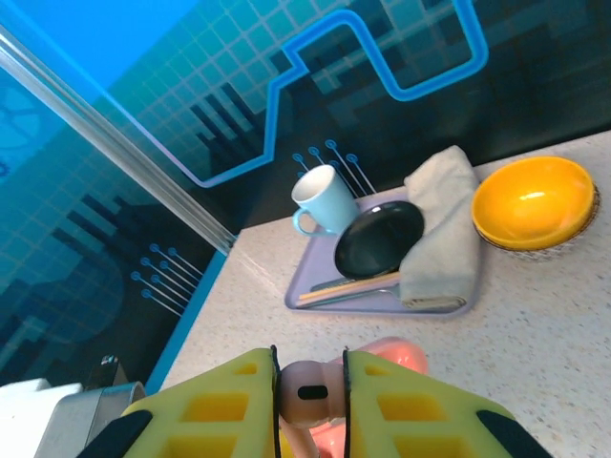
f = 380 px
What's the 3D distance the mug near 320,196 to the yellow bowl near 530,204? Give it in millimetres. 285mm.
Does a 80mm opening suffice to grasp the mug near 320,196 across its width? No.
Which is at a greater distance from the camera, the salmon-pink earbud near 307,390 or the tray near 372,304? The tray.
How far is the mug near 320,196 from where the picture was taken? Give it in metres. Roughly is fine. 0.58m.
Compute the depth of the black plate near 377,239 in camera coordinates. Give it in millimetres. 571mm.
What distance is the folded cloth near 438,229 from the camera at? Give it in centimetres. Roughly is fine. 47cm.
